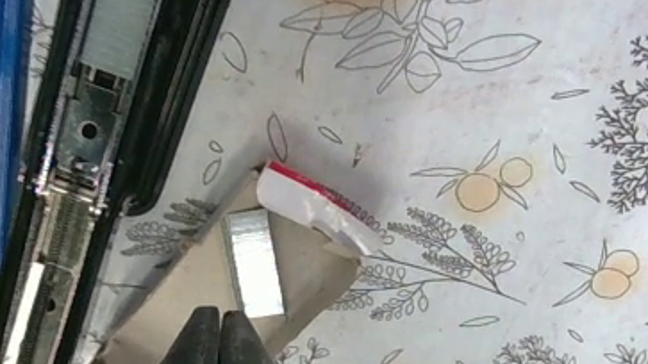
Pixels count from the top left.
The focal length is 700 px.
> Report the distance the short staple strip lies ahead of the fingertips along the gripper's heading.
0.038 metres
> What side-to-side motion aligns the claw with the short staple strip?
right: 0.009 metres
> How much reach is still needed along the approach axis to get level with the red label?
0.044 metres
> To center the gripper on the red label, go left or right?
right
